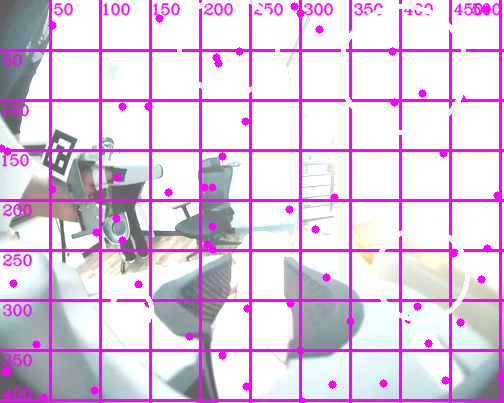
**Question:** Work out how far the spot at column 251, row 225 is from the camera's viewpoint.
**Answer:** 6.6 ft.

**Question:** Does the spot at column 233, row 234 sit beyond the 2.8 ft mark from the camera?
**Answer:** Yes.

